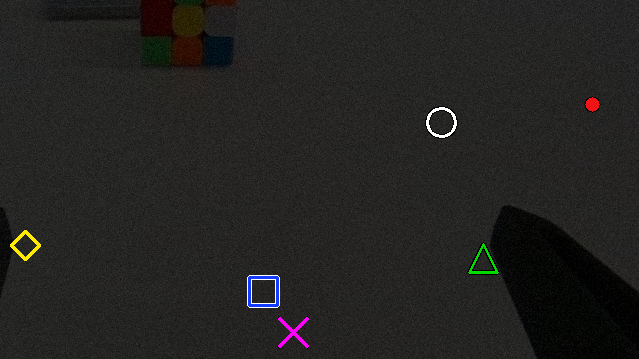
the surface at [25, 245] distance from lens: 10 inches
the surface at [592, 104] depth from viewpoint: 16 inches
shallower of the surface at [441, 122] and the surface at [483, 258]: the surface at [483, 258]
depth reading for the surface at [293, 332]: 9 inches
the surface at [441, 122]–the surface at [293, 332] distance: 7 inches
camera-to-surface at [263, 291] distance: 10 inches
